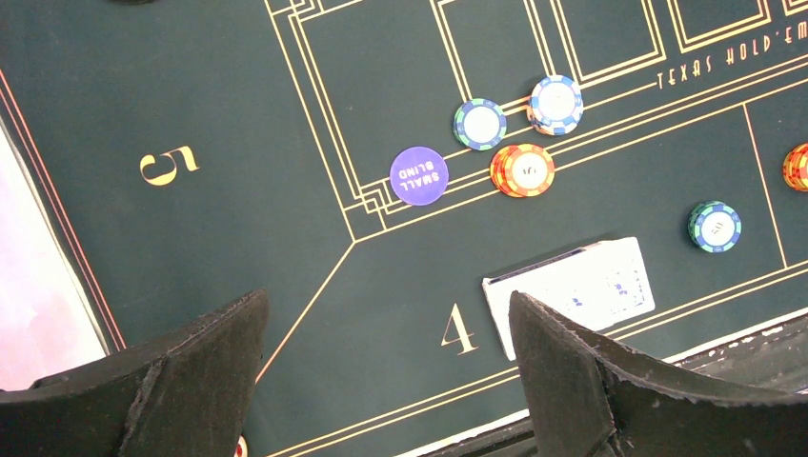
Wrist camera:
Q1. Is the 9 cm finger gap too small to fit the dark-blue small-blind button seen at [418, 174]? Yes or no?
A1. No

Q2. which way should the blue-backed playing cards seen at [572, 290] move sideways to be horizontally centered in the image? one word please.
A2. Left

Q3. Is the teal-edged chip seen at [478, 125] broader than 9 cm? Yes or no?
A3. No

